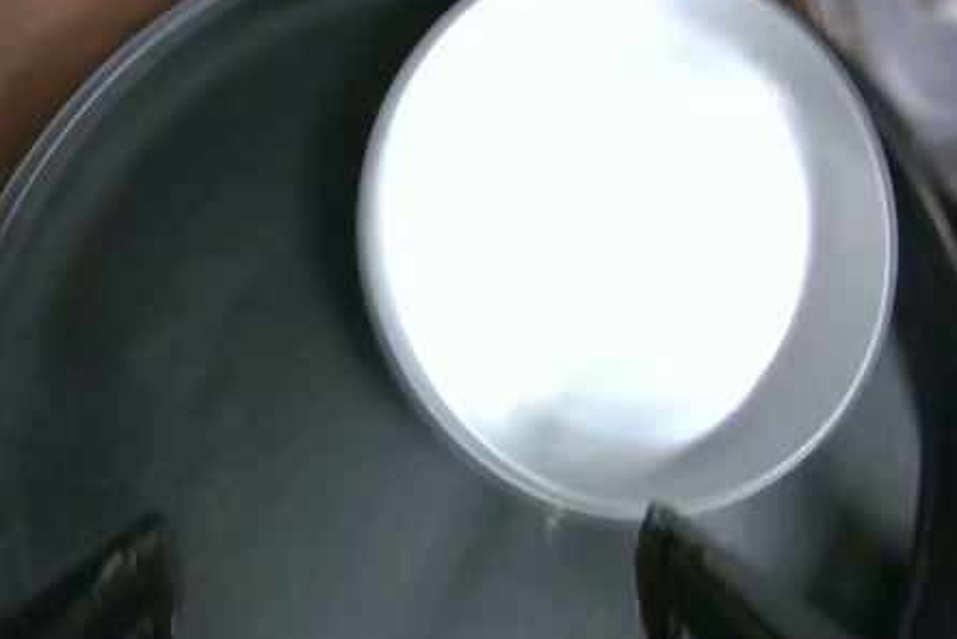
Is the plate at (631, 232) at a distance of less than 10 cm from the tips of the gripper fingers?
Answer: No.
